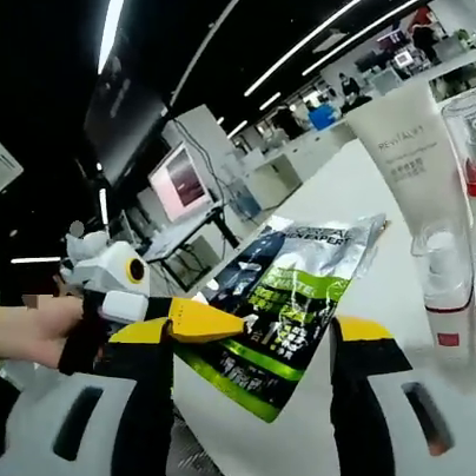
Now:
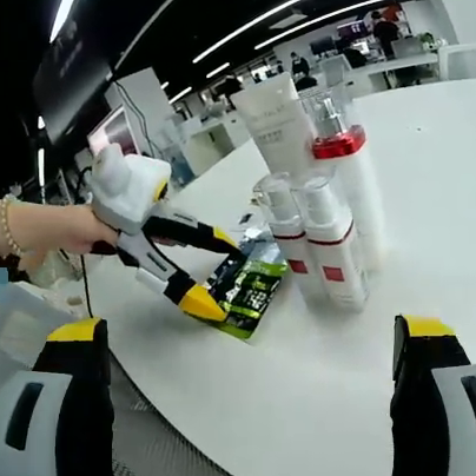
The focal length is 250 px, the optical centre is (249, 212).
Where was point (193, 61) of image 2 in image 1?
[245, 94]
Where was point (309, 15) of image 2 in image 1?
[348, 33]
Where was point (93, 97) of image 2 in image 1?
[149, 137]
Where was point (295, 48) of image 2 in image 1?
[341, 69]
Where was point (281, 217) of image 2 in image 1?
[440, 285]
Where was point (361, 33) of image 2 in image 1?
[400, 43]
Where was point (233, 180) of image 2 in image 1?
[316, 216]
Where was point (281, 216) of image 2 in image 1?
[440, 284]
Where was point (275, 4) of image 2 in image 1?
[313, 26]
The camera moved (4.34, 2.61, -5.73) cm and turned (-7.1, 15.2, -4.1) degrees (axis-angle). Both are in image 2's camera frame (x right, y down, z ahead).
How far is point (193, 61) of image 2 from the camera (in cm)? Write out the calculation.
In image 1: (245, 94)
Lens distortion: too large to triangulate
Depth by eye ≈ 475.2 cm
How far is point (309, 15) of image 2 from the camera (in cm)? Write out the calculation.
In image 1: (348, 33)
Lens distortion: too large to triangulate
Depth by eye ≈ 398.1 cm
